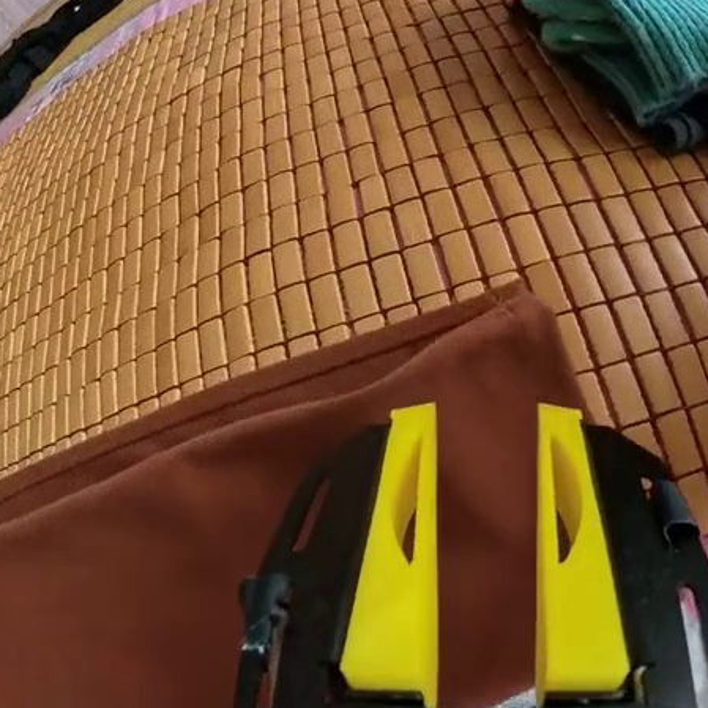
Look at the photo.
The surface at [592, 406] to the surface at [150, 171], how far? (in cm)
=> 40 centimeters
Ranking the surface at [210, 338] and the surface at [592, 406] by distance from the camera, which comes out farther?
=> the surface at [210, 338]
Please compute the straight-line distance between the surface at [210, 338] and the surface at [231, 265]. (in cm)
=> 5 centimeters
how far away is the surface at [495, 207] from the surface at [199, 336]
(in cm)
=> 20 centimeters
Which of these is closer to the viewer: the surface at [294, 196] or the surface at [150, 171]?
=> the surface at [294, 196]
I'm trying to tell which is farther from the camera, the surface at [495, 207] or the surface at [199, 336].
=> the surface at [199, 336]
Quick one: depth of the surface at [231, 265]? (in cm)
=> 30 centimeters
